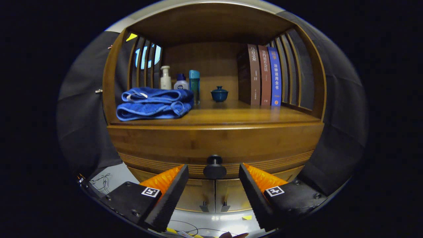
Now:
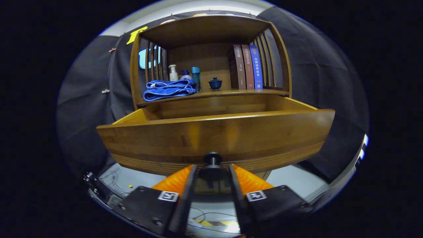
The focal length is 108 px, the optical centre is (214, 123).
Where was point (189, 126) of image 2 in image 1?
moved
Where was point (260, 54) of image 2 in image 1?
[281, 60]
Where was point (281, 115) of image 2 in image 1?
moved
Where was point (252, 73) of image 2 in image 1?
[270, 84]
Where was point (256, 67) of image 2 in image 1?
[275, 76]
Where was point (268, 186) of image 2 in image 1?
on the gripper
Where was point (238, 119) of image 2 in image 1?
moved
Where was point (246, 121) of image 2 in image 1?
moved
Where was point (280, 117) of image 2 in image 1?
moved
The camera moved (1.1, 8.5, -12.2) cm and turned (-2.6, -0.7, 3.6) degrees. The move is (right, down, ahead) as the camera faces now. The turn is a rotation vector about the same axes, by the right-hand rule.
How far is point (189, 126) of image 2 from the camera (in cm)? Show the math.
Same point in image 1: it moved, so can't triangulate
Estimated depth ≈ 13.4 cm
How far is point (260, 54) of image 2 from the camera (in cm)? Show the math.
Same point in image 1: (281, 60)
Lens distortion: too large to triangulate
Estimated depth ≈ 39.6 cm
